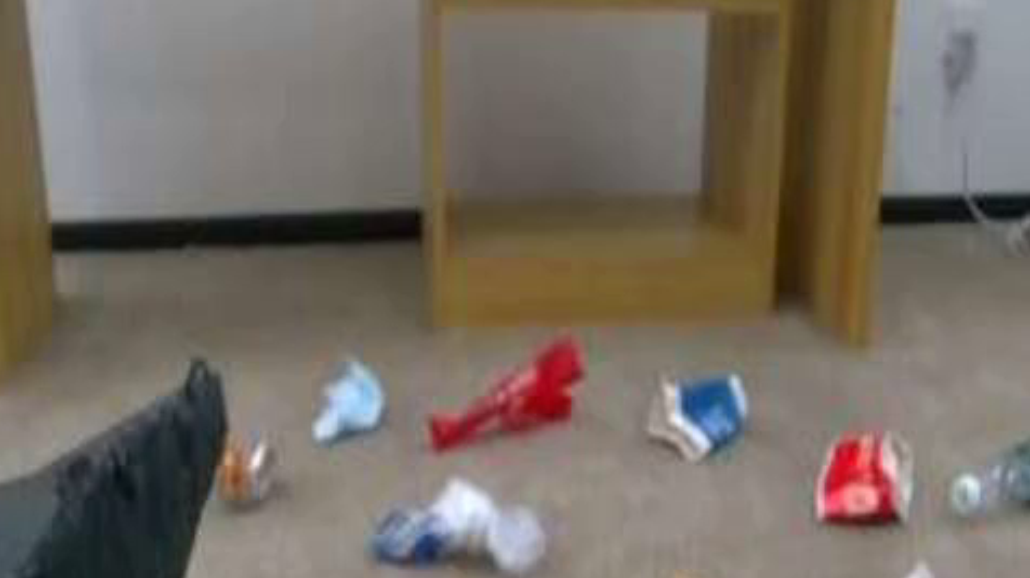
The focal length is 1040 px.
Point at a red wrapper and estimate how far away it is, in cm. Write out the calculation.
Position in the image: (864, 485)
Endpoints: (819, 477), (912, 477)
Apparent span = 912 - 819 = 93 px
Physical span ≈ 10.8 cm
Depth = focal length × physical span / apparent span = 1040 × 10.8 / 93 = 120.8 cm
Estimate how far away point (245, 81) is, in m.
2.01
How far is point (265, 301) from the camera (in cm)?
181.2
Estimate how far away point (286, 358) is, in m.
1.59
